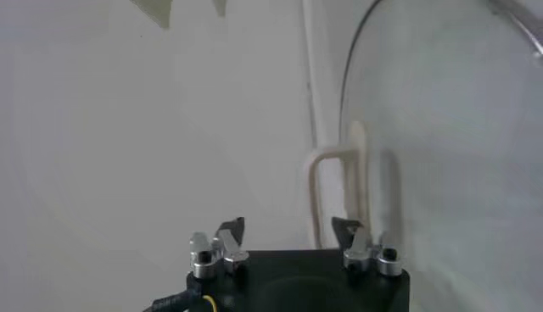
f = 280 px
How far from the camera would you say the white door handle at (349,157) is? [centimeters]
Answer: 19.9 cm.
